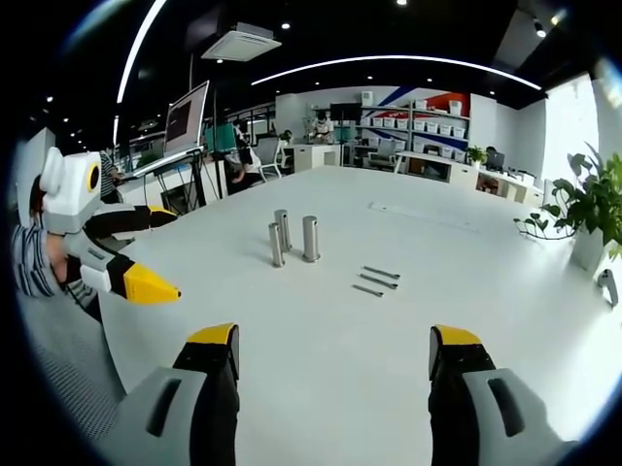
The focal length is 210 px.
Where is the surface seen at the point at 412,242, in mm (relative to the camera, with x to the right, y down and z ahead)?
(161, 7, 348)

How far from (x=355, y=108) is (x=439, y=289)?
4.031 metres

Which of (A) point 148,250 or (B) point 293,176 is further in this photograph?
(B) point 293,176

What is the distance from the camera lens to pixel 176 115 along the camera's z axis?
0.561 m

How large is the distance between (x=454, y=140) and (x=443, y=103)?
1.050 meters

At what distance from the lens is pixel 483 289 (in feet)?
0.729

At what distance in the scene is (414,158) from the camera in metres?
4.171

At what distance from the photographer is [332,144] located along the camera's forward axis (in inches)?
150.51

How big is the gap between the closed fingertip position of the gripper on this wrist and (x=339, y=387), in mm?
61

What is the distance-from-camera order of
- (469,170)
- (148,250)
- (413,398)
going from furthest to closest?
(469,170), (148,250), (413,398)

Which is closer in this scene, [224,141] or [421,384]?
[421,384]

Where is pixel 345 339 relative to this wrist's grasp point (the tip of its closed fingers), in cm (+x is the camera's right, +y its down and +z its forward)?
(1.7, 3.5, 5.6)

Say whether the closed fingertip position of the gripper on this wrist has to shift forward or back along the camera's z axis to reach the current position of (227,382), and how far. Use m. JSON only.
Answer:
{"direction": "back", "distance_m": 0.037}

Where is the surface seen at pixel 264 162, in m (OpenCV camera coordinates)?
(-0.739, -0.962, 2.422)

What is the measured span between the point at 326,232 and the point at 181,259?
27.0 centimetres

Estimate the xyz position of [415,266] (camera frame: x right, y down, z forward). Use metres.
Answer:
(0.137, 0.042, 0.283)

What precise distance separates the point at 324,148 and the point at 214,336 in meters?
3.744

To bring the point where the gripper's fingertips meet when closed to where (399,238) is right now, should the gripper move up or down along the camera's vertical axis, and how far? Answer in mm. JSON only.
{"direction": "up", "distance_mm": 62}

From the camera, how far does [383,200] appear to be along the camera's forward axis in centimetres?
56.7

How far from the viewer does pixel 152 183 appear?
1.309 m

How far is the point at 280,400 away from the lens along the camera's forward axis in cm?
12.3

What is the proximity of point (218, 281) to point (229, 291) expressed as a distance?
0.033m

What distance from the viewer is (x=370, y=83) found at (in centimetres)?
424.1

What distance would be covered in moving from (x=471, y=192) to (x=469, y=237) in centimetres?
56.1

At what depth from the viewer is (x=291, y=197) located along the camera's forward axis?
1.921 ft

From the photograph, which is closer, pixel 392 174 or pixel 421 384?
pixel 421 384

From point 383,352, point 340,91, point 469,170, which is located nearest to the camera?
point 383,352
